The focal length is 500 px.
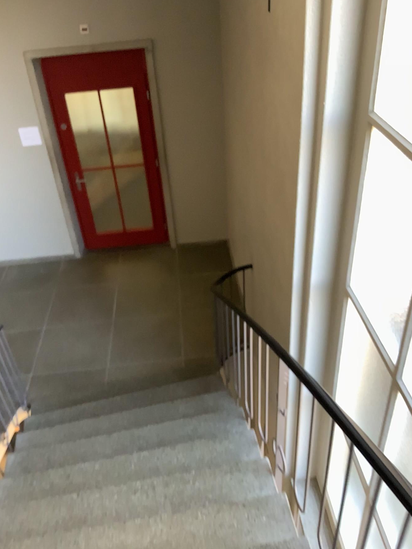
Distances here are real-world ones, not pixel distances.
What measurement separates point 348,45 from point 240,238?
287cm

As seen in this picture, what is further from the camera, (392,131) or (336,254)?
(336,254)

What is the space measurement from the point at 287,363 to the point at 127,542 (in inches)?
43.8

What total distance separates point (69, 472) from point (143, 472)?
0.47 m

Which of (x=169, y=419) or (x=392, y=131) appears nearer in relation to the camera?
(x=392, y=131)

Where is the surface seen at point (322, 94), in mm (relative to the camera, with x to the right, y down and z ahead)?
(493, -762, 2105)

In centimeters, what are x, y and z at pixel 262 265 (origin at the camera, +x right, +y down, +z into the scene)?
(44, -7, 394)

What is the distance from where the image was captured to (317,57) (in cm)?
206

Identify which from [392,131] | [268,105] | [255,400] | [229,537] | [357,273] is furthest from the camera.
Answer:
[255,400]

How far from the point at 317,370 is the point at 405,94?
1.70 meters

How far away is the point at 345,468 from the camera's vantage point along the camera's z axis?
2170mm

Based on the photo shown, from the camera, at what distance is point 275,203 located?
9.34 ft

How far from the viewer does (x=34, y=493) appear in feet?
9.16

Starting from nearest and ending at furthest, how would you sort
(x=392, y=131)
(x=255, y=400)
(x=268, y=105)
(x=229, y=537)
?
1. (x=392, y=131)
2. (x=229, y=537)
3. (x=268, y=105)
4. (x=255, y=400)

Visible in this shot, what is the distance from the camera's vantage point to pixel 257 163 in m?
3.73

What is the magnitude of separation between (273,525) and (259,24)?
2.77 m

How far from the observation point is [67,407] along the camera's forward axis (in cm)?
403

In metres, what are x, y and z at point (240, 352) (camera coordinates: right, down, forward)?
(0.24, 0.52, 3.35)

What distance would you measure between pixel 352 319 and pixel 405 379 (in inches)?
30.1

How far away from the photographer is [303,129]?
7.70ft

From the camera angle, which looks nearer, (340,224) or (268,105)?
(340,224)

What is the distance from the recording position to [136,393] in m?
4.14

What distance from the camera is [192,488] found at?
2669 mm
